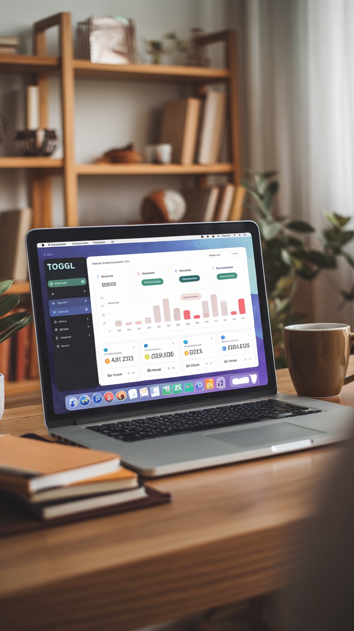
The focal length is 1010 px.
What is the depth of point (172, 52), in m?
3.45
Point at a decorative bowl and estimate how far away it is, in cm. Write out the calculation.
Position in the image: (35, 142)
Edge pixels: (13, 143), (58, 141)
Span in the image = √((58 - 13)² + (143 - 141)²) = 45 px
Physical span ≈ 13.5 cm
Distance from the camera = focal length × physical span / span in the image = 1010 × 13.5 / 45 = 303.0 cm
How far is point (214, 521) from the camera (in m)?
1.29
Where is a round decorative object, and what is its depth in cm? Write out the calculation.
Position in the image: (163, 207)
Edge pixels: (141, 210), (186, 203)
Span in the image = √((186 - 141)² + (210 - 203)²) = 46 px
Physical span ≈ 14.5 cm
Distance from the camera = focal length × physical span / span in the image = 1010 × 14.5 / 46 = 318.4 cm
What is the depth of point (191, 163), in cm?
331.4
